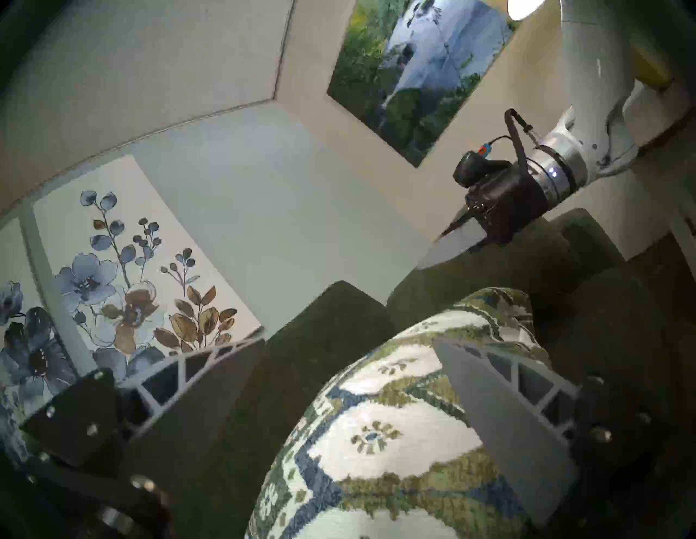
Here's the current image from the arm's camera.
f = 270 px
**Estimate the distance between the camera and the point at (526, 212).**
0.28 m

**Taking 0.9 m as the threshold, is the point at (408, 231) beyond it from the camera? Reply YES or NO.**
YES

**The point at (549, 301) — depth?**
0.44 m

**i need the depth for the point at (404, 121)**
1.45 m

